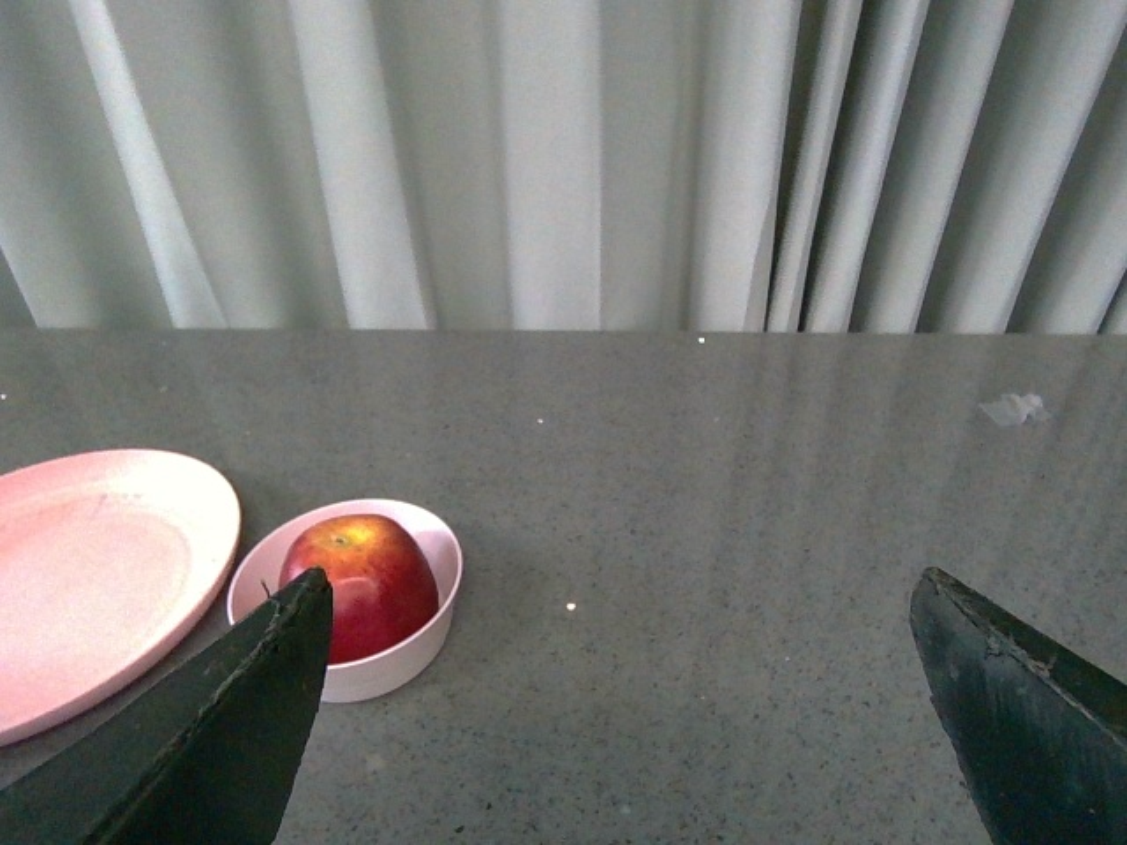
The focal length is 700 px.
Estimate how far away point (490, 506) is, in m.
0.485
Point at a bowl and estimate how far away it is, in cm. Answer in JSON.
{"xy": [361, 678], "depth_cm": 34.0}
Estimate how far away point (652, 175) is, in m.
0.639
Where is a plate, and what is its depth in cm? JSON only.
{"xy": [118, 537], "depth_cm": 45.6}
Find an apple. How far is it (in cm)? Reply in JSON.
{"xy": [384, 590], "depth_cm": 34.2}
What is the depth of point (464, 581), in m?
0.425
